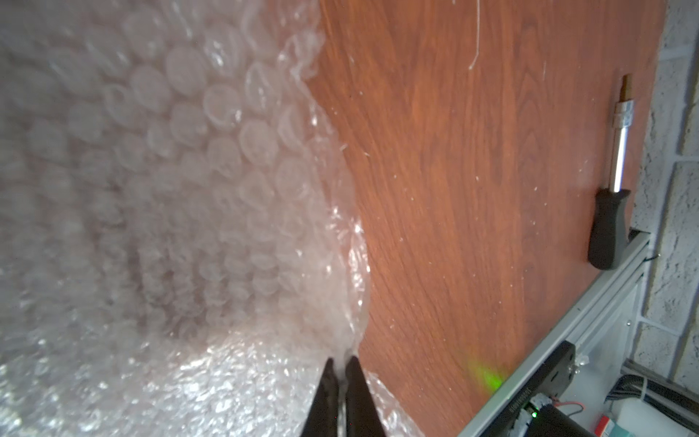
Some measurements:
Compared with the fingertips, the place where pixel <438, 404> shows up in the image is lower.
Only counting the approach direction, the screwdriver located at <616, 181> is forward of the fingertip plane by 18 centimetres.
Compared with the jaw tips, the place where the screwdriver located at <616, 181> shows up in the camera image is higher.
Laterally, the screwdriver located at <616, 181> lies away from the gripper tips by 27 centimetres to the right.
